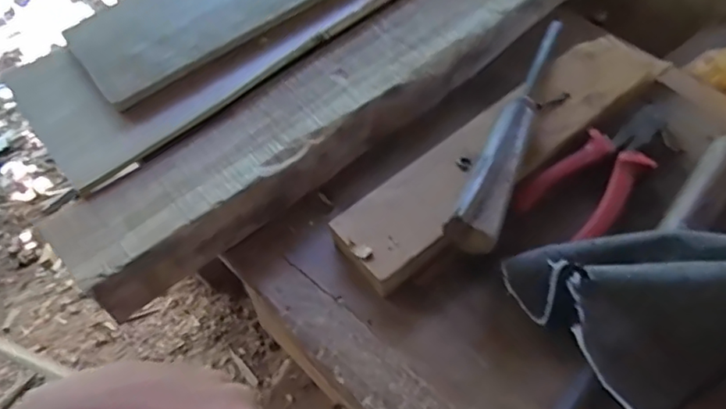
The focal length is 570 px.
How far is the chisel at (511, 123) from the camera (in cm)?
39.3
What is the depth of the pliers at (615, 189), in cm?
40.5
